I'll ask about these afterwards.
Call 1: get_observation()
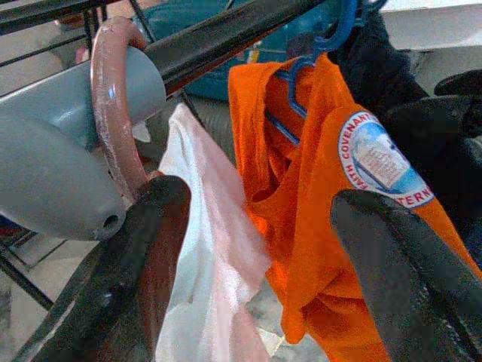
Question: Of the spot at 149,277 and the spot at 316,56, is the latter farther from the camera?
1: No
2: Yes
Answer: 2

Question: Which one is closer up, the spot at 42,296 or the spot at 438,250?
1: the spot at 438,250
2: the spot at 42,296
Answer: 1

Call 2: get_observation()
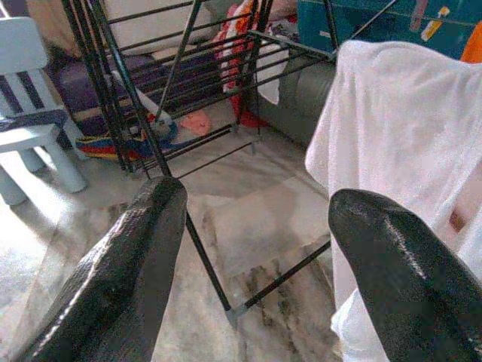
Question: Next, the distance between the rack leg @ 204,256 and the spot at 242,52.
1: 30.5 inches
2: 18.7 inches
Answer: 1

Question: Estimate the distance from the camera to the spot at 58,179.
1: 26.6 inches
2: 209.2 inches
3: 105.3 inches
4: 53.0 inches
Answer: 4

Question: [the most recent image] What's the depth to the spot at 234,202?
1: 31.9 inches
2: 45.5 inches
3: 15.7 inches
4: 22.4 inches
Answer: 2

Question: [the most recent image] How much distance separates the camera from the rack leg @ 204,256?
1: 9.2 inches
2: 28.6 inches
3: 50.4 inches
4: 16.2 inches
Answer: 2

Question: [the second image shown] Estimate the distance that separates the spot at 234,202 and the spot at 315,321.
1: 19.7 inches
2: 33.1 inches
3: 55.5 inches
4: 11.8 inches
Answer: 1

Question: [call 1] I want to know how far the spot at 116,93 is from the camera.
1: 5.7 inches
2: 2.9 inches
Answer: 2

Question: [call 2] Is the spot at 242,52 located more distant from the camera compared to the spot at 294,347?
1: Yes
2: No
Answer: 1

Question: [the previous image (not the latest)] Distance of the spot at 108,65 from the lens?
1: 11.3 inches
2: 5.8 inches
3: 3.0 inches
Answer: 3

